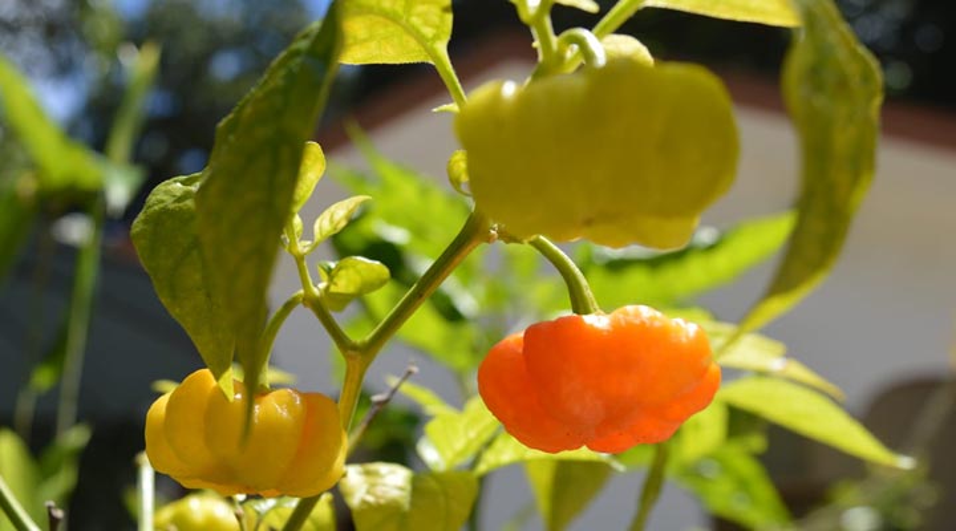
**Question:** Would the ripening pepper fruit located at (600, 150) go between two walls 1.9 cm apart?
**Answer:** No

**Question:** Roughly how long would you say the orange pepper located at (600, 380) is? I need it in centimetres.
**Answer:** 4.4

**Question:** For my lab report, what is the width of the pepper stem located at (568, 276)? I need it in centimetres.
**Answer:** 0.3

**Question:** Which has the larger depth value, the orange pepper located at (600, 380) or the sunlit leaf located at (259, 182)?
**Answer:** orange pepper

**Question:** Estimate depth: the yellow-green leaf located at (183, 270). I need it in centimetres.
**Answer:** 31.2

**Question:** Can you tell how far the pepper stem located at (568, 276) is from the camera? I need it in centimetres.
**Answer:** 36.0

